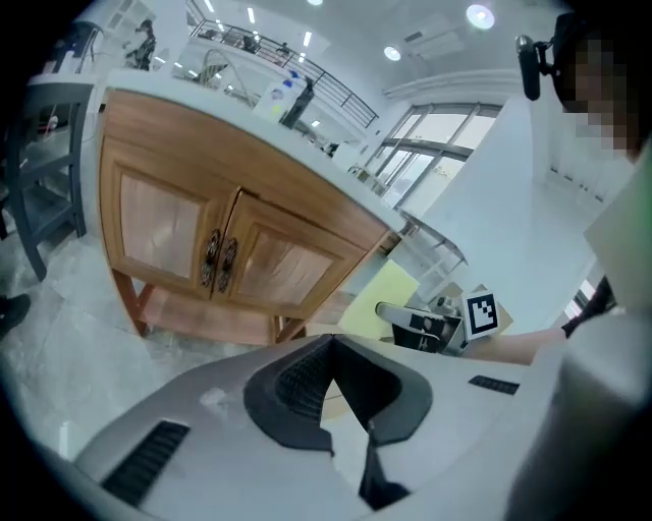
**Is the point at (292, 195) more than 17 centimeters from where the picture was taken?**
Yes

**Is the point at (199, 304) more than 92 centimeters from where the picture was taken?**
No

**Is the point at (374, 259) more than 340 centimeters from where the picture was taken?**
No

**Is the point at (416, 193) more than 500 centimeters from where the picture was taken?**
No

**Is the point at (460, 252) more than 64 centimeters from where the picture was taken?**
Yes

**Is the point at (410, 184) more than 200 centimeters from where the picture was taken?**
Yes

